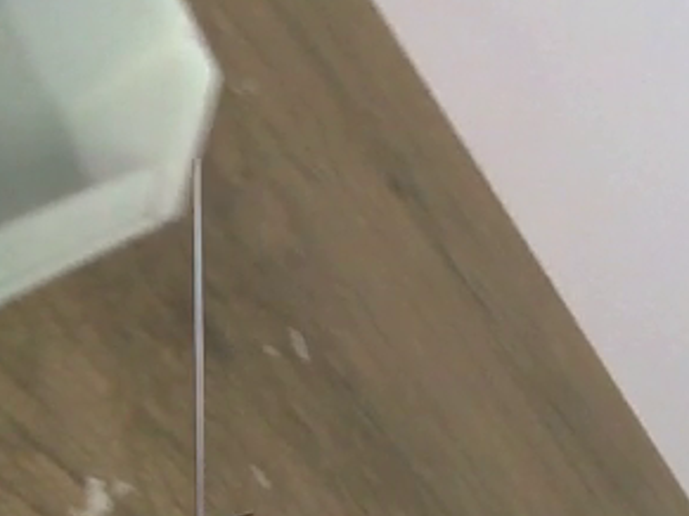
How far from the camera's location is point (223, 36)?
46.9 centimetres

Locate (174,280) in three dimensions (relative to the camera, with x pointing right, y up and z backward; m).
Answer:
(-0.074, -0.010, -0.395)

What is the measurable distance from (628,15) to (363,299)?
0.721ft

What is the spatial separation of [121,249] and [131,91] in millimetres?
70

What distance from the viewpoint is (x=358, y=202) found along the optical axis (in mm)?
518

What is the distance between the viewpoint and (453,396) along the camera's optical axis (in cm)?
53.2

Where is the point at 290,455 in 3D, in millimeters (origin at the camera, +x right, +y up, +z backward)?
(-25, -89, -420)

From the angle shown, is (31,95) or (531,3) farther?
(531,3)

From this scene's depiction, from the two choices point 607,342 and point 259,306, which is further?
point 607,342

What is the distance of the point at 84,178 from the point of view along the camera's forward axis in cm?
36.8

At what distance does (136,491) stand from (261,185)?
0.171 m

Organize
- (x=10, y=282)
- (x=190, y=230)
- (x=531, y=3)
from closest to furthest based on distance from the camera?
(x=10, y=282)
(x=190, y=230)
(x=531, y=3)

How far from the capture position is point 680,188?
1.940 feet

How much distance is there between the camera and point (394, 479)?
1.549ft

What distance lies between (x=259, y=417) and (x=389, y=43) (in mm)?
281

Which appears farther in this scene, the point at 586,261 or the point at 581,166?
the point at 586,261

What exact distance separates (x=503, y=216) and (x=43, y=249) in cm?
39.4

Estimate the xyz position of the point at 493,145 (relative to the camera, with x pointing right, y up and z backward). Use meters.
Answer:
(0.094, 0.073, -0.624)

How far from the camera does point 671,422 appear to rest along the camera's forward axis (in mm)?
700

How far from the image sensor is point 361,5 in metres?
0.580

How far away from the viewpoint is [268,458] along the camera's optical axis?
40.9 centimetres

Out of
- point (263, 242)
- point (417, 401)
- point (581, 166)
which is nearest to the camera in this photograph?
point (263, 242)

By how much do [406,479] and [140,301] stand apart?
0.586 feet
